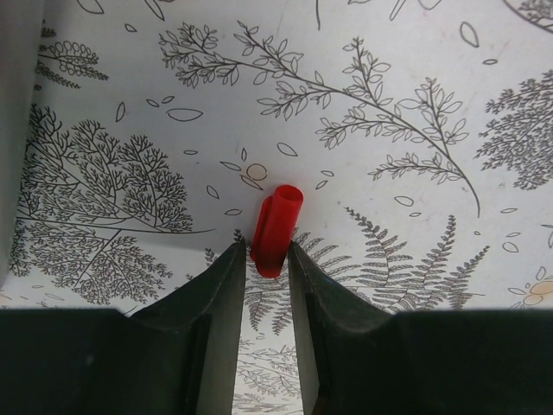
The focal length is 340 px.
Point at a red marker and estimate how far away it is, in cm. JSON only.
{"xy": [279, 213], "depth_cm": 12.7}
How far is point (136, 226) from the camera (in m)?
0.142
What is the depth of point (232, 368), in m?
0.113
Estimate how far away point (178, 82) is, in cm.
10.4
